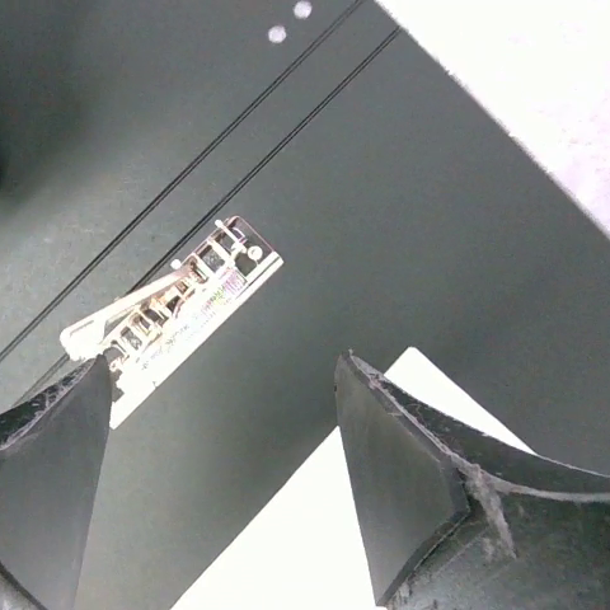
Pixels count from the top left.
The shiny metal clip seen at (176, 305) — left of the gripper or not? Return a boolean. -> true
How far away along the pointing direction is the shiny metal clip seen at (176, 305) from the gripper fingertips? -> 63 mm
